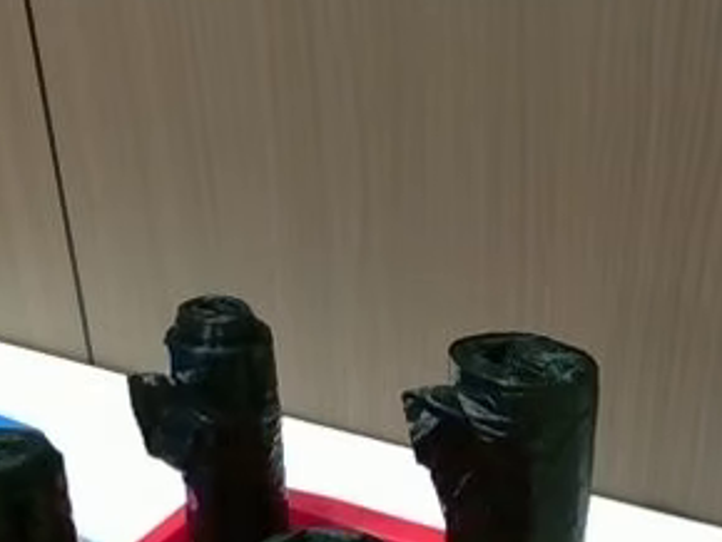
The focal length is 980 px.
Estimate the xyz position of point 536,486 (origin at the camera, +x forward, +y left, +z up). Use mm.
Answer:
(287, -51, -63)

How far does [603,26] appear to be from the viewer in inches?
17.73

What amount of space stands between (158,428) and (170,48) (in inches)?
11.53

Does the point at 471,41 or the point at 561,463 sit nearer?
the point at 561,463

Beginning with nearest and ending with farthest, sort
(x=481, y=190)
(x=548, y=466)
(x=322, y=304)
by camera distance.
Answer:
1. (x=548, y=466)
2. (x=481, y=190)
3. (x=322, y=304)

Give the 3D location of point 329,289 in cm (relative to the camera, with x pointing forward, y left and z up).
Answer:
(57.2, 1.9, -1.2)

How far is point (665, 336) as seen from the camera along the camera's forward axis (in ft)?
1.57

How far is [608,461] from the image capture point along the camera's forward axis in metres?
0.52

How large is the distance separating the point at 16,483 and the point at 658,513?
362 mm

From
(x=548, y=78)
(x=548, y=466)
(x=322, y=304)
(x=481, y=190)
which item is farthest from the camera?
(x=322, y=304)

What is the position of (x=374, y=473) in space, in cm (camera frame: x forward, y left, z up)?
(55.7, -0.7, -11.6)

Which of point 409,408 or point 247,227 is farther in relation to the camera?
point 247,227

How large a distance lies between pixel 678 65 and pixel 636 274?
9.6 centimetres

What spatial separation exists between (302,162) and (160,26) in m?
0.12

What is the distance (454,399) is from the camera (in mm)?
295

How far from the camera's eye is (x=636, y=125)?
0.46m

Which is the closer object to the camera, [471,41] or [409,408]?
[409,408]

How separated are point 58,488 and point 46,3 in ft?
1.44

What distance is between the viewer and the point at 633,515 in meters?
0.51

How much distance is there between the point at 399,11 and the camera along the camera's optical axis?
49.7 cm

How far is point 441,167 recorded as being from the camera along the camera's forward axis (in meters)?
0.51

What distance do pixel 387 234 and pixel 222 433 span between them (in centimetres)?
22.0

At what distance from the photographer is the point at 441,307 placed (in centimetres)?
53.8
